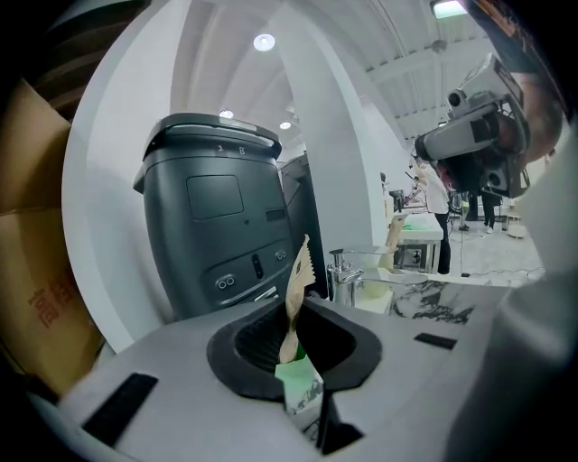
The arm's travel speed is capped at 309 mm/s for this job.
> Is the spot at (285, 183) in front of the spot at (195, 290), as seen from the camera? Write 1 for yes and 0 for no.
0
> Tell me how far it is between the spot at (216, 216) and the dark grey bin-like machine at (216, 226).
3.2 centimeters.
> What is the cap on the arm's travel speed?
309 mm/s
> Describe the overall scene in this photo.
A gripper holds a small beige packet with a jagged edge in front of a large dark grey machine and white panels. To the right are a faucet, a marble-patterned surface and part of some camera-like equipment. People stand in the background of a bright indoor space with a white ceiling and lights.
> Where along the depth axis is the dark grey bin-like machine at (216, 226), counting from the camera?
37.0 centimeters.
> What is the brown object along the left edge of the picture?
It is a cardboard box with reddish markings on it.
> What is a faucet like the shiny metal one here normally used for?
Dispensing water
